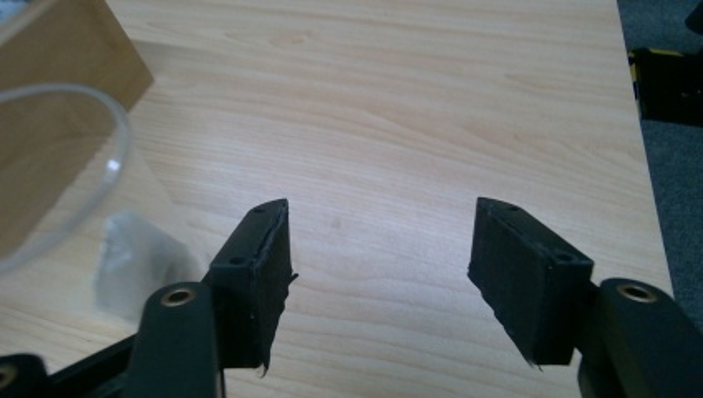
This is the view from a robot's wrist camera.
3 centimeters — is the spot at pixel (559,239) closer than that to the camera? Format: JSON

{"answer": false}

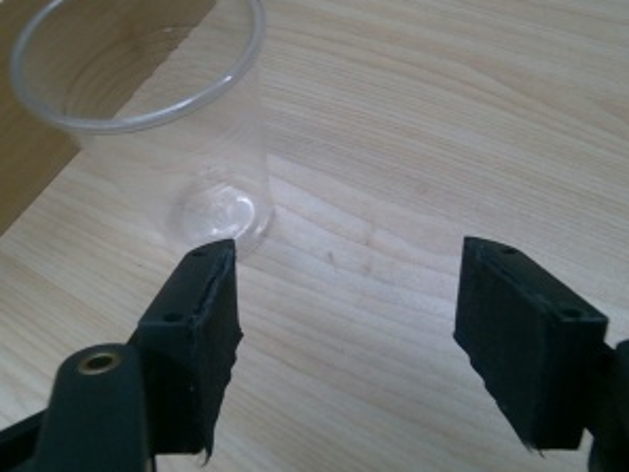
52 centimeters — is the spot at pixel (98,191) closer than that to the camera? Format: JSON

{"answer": true}

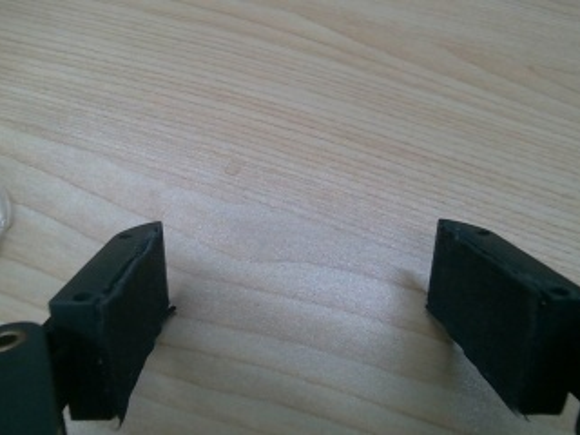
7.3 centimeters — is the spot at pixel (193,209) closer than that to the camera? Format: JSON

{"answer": false}

